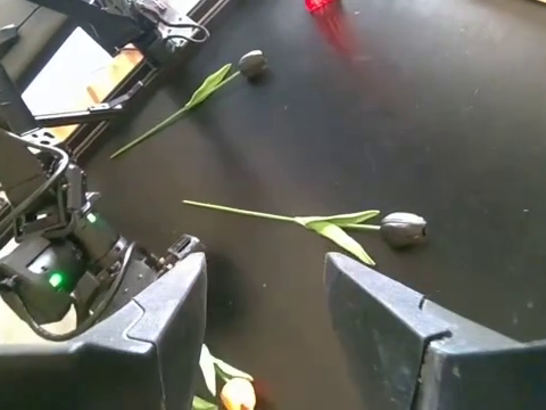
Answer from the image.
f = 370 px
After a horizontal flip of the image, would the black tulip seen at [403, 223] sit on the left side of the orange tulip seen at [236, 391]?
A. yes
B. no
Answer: A
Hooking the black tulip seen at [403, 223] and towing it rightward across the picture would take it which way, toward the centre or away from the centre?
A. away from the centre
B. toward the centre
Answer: A
